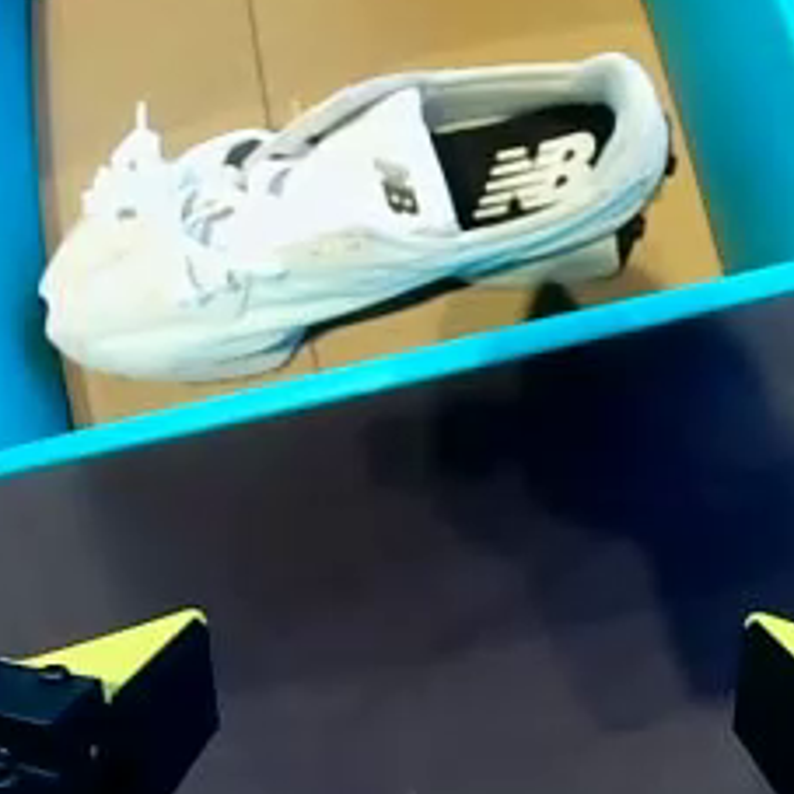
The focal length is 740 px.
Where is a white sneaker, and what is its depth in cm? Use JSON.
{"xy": [201, 267], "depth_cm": 26.9}
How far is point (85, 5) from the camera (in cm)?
35.7
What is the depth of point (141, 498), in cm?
36.2
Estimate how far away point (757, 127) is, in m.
0.28
